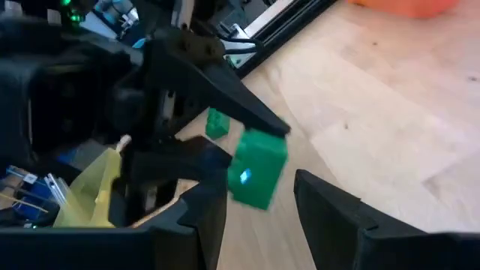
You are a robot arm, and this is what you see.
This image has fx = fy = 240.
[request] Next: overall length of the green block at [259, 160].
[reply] roughly 3.5 centimeters
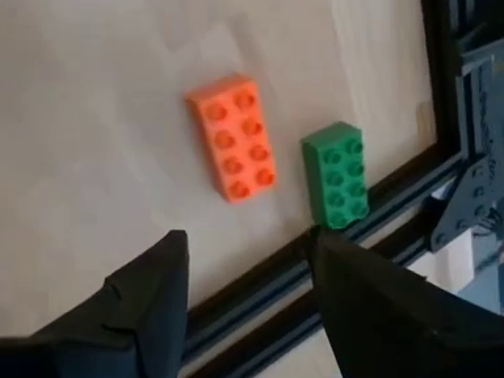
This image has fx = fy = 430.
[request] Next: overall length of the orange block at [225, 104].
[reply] roughly 6.5 centimeters
